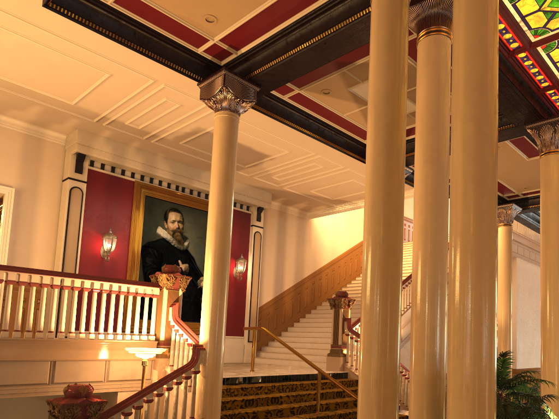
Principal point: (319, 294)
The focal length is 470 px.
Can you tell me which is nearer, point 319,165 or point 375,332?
point 375,332

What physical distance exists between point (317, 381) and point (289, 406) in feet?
2.23

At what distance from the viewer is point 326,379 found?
31.9 ft

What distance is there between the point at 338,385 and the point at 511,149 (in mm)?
6033

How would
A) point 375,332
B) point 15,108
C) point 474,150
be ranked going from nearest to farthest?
point 474,150
point 375,332
point 15,108

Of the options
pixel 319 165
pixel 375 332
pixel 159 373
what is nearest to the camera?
pixel 375 332

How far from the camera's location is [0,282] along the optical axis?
19.0ft

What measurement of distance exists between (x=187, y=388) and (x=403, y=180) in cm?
391

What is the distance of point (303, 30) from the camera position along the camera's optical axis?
19.9 feet

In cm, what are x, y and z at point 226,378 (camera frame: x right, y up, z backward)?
(-149, -141, -792)

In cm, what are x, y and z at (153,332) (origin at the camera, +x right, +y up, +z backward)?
(-249, -59, -725)

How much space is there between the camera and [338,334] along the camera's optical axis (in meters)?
10.5

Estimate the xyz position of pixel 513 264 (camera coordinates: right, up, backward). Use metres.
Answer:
(7.76, 1.18, -18.78)

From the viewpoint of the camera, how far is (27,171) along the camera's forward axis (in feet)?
31.1

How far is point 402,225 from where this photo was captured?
4.12 meters

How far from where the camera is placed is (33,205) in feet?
31.3

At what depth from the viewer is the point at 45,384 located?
615cm

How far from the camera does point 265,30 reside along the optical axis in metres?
6.23

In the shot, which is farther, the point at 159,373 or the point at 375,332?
the point at 159,373

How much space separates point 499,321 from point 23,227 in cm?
1117

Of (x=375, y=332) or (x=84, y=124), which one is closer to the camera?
(x=375, y=332)

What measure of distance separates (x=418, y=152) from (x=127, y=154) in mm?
7762

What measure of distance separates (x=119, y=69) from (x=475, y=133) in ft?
20.5
